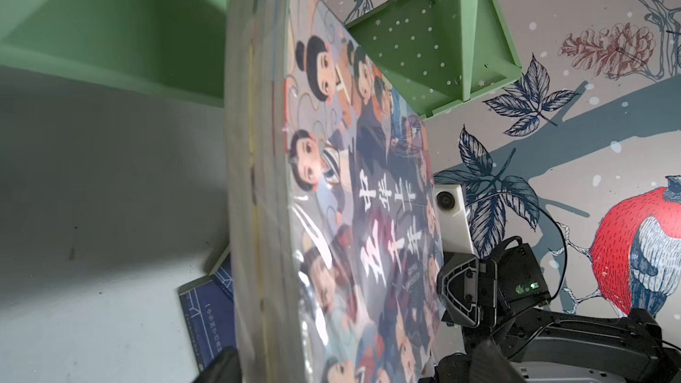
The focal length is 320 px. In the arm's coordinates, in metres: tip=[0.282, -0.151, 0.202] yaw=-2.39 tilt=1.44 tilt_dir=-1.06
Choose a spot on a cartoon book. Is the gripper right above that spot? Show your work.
Cartoon book: pixel (333, 223)
Where the gripper would land: (321, 366)
Offset right in the picture ≈ -0.013 m (measured parallel to the ground, though from here the point appears right of the landing spot)
Offset up in the picture ≈ 0.039 m
Picture right, in the arm's axes = (cos(yaw), sin(yaw)) = (cos(-2.39), sin(-2.39)) = (-0.731, -0.683)
Picture up, in the arm's axes = (-sin(yaw), cos(yaw)) = (0.683, -0.731)
Move = offset right · picture right + offset up · picture up = -0.013 · (-0.731, -0.683) + 0.039 · (0.683, -0.731) = (0.036, -0.020) m
Goal = tip + move = (0.282, -0.151) + (0.036, -0.020) = (0.318, -0.171) m
Length of the move = √(0.036² + (-0.020)²) = 0.041 m
Lined up (within 0.02 m)? 0.041 ≥ 0.02, so no
